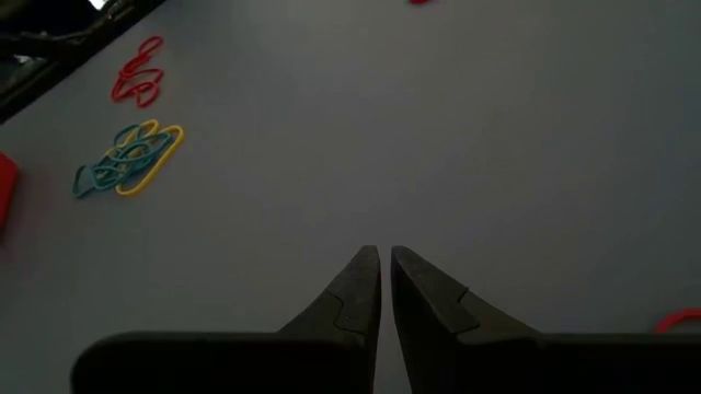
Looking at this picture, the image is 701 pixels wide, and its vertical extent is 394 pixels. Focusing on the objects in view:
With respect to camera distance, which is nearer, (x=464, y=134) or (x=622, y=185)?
(x=622, y=185)

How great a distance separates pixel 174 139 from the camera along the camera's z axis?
0.27 metres

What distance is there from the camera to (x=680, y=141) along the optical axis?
0.13 meters

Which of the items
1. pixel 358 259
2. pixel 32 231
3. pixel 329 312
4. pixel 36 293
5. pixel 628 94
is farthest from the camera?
pixel 32 231

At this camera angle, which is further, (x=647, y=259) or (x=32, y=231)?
(x=32, y=231)

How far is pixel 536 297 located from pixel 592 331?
18 mm

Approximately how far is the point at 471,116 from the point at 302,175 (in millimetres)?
92

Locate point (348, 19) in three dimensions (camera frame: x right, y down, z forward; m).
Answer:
(-0.003, -0.138, 0.271)

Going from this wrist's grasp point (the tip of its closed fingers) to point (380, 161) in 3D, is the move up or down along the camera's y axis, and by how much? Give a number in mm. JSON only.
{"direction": "up", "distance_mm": 38}

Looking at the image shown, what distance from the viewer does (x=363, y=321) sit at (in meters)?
0.06

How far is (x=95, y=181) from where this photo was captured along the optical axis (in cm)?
27.0

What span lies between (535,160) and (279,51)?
21.7cm

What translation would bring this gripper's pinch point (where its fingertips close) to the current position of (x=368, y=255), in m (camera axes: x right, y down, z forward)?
(-0.006, -0.003, -0.012)

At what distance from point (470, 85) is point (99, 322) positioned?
0.24 meters

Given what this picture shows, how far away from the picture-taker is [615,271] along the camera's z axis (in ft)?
0.38

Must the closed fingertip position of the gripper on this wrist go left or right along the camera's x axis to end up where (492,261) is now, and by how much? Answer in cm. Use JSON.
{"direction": "right", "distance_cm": 4.1}

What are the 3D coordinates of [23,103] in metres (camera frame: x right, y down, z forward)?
(-0.445, -0.130, 0.477)

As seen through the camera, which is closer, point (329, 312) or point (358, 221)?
point (329, 312)

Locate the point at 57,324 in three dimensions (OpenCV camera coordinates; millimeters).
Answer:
(-174, 73, 207)

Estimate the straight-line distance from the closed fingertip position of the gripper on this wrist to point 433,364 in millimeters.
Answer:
40

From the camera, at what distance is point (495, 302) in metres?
0.12

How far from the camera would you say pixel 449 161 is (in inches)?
6.44

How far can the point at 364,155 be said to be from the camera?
0.611 ft

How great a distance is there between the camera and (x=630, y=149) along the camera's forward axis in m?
0.13

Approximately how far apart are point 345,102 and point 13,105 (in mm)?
527

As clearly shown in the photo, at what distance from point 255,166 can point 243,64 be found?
0.13 m

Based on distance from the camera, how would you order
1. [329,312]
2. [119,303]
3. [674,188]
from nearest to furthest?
[329,312] < [674,188] < [119,303]
